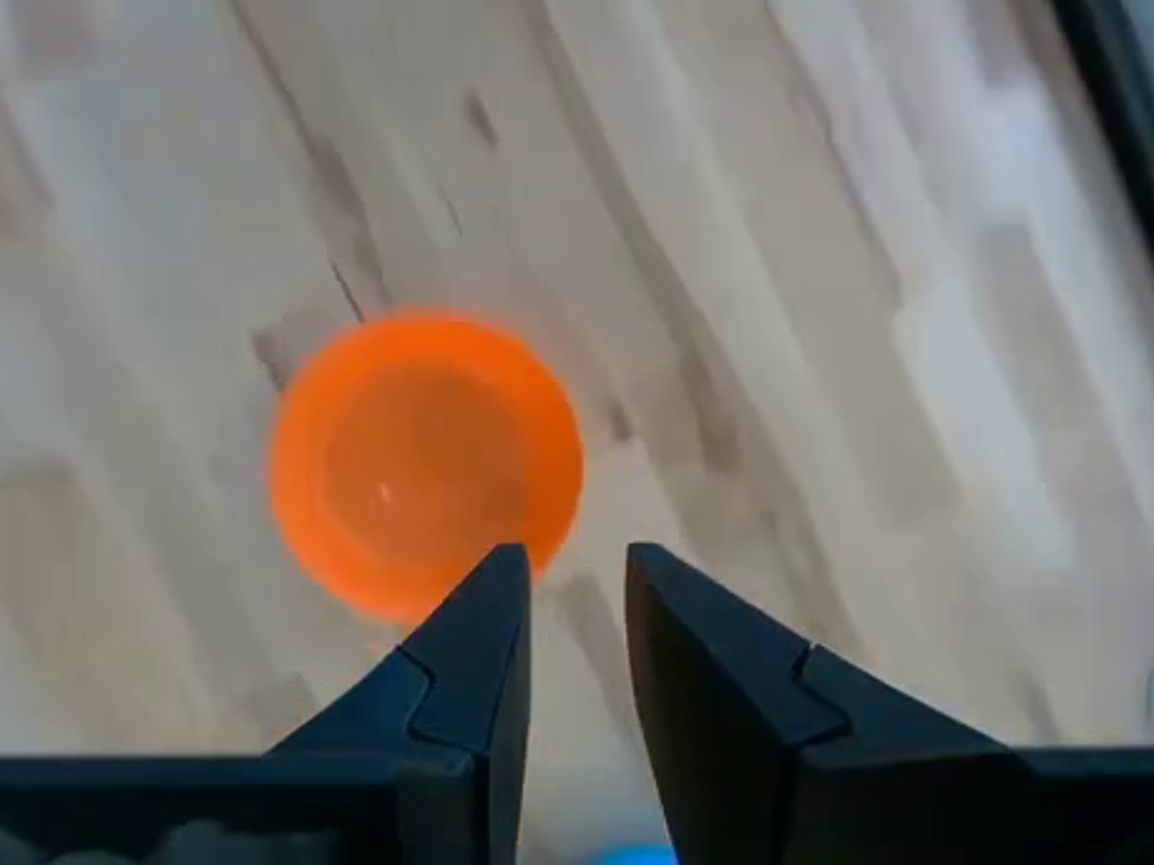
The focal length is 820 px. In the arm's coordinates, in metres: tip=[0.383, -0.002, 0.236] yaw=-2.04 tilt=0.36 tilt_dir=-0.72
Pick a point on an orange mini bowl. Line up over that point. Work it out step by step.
Orange mini bowl: at (426, 473)
Where the gripper would land: (492, 487)
Offset right in the picture ≈ -0.028 m
Offset up in the picture ≈ 0.006 m
Picture right, in the arm's axes = (cos(yaw), sin(yaw)) = (cos(-2.04), sin(-2.04)) = (-0.452, -0.892)
Picture up, in the arm's axes = (-sin(yaw), cos(yaw)) = (0.892, -0.452)
Move = offset right * picture right + offset up * picture up = -0.028 * (-0.452, -0.892) + 0.006 * (0.892, -0.452) = (0.018, 0.022) m
Target = tip + move = (0.383, -0.002) + (0.018, 0.022) = (0.401, 0.020) m
Distance to move = sqrt(0.018^2 + 0.022^2) = 0.028 m
Lined up already (within 0.02 m)? 0.028 >= 0.02, so no
